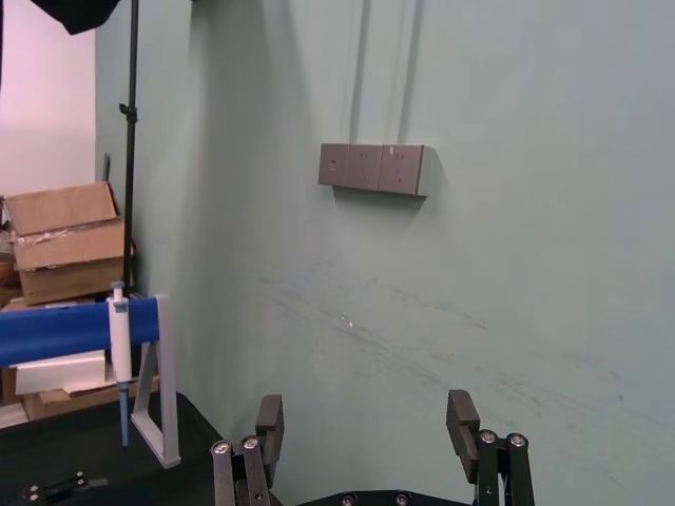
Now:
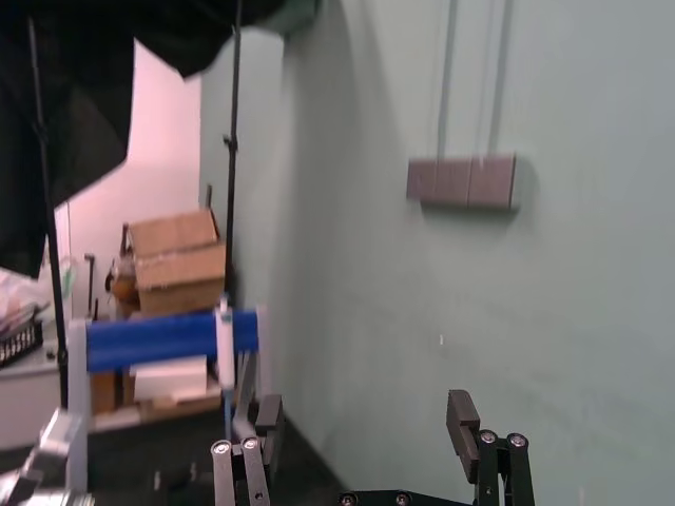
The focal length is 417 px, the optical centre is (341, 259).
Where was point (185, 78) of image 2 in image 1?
[72, 35]
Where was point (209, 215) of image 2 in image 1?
[106, 188]
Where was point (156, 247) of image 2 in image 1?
[41, 223]
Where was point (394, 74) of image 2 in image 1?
[309, 52]
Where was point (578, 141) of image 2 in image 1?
[479, 136]
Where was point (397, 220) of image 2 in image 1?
[309, 204]
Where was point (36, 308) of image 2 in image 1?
out of view
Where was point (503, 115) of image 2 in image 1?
[413, 105]
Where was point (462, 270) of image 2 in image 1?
[371, 255]
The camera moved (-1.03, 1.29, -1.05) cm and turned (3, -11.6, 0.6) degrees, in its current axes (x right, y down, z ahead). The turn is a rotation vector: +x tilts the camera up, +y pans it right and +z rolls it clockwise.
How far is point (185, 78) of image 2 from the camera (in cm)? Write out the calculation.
In image 1: (72, 35)
Lens distortion: small
Corrected for the turn = (72, 35) rotated by (-3, 11.6, -0.6) degrees = (182, 85)
Parallax in y = 85 - 78 = 7 px, too small to triangulate
Estimated depth ≈ 116.0 cm
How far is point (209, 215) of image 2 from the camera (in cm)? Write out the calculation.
In image 1: (106, 188)
Lens distortion: small
Corrected for the turn = (106, 188) rotated by (-3, 11.6, -0.6) degrees = (208, 217)
Parallax in y = 217 - 215 = 2 px, too small to triangulate
Estimated depth ≈ 188.6 cm
